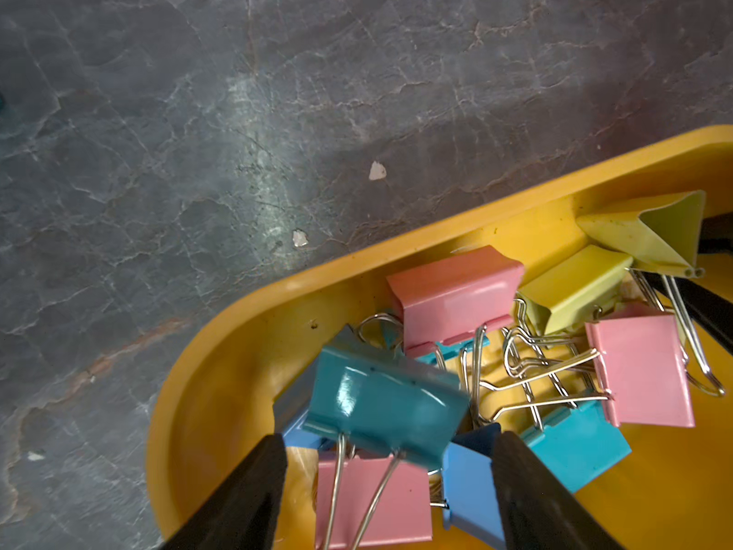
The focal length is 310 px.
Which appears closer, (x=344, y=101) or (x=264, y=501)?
(x=264, y=501)

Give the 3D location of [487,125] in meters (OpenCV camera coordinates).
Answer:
(0.063, -0.072, 0.155)

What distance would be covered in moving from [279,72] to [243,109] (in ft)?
0.07

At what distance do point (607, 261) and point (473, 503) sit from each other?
0.13 m

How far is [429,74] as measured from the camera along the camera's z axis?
0.15 metres

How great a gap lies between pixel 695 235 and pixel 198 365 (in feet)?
0.59

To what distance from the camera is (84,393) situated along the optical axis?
0.15m

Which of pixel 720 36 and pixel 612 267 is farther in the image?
pixel 720 36

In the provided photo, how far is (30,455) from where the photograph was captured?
0.15 m

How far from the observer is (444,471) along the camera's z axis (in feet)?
0.50

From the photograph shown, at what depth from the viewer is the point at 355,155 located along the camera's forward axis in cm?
14.9

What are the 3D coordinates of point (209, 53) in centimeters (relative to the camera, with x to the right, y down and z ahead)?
(-6.7, -9.0, 13.8)

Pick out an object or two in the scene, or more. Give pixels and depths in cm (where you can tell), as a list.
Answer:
- pink clip [405,510]: 12.7 cm
- blurred teal clip [383,409]

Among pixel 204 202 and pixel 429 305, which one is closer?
pixel 429 305

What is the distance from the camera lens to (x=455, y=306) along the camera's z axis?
0.12m

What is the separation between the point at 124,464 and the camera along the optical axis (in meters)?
0.15

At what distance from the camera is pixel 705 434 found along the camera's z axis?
0.484ft

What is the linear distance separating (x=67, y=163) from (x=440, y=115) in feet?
0.54
